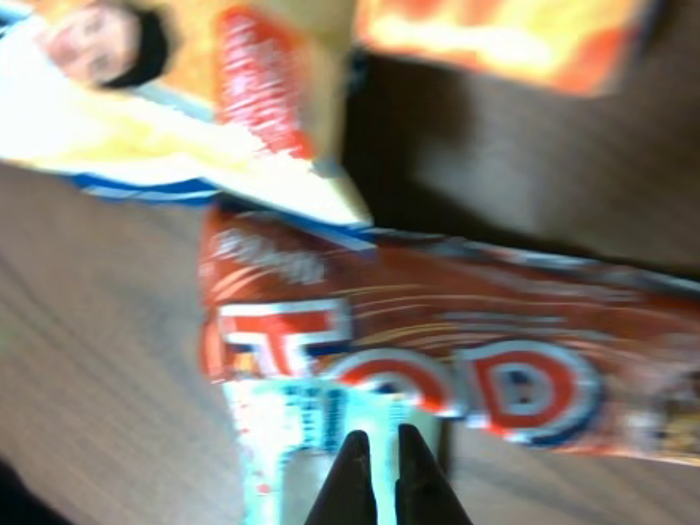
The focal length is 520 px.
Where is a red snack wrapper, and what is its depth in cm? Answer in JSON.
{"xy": [591, 357], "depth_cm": 11.9}
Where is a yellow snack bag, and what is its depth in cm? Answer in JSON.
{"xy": [164, 100], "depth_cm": 9.7}
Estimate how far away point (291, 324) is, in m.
0.118
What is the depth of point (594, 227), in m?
0.130
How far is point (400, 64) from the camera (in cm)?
13.2
